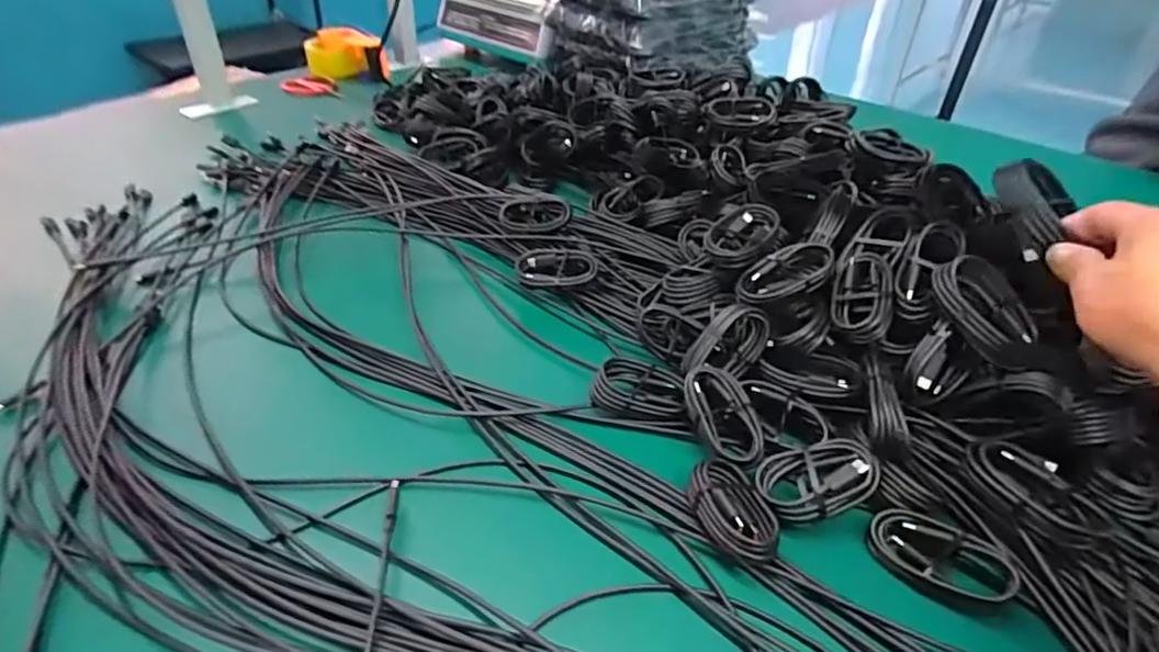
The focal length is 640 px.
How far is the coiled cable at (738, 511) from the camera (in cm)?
37.6
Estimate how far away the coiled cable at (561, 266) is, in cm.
56.9
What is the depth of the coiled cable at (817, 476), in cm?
38.6
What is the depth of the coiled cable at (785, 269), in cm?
48.3
